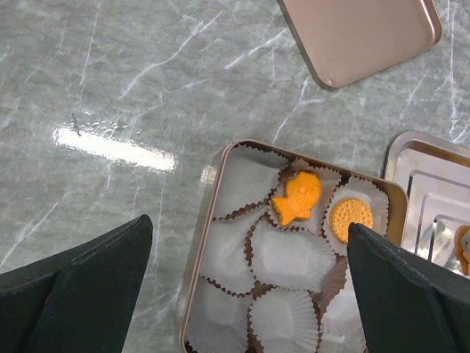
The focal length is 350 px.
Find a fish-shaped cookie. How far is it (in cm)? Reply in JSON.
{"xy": [296, 197], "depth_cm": 33.6}
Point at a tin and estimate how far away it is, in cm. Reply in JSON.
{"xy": [202, 235], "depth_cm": 27.8}
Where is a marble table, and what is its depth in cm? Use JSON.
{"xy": [112, 77], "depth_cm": 31.1}
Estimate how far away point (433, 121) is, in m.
0.418
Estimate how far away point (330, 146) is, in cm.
37.5
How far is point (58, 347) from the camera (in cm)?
8.3
